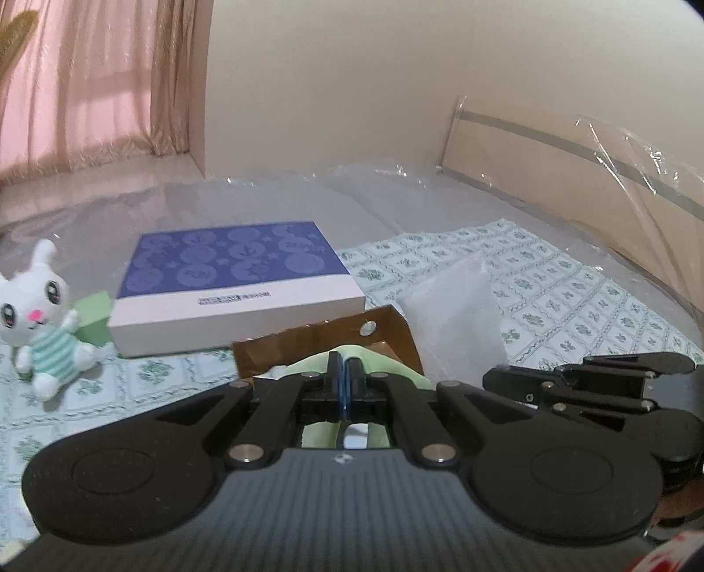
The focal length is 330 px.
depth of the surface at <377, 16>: 107 centimeters
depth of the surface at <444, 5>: 115 centimeters
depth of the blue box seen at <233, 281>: 46 centimeters
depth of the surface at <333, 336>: 41 centimeters
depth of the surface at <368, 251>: 70 centimeters
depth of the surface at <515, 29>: 110 centimeters
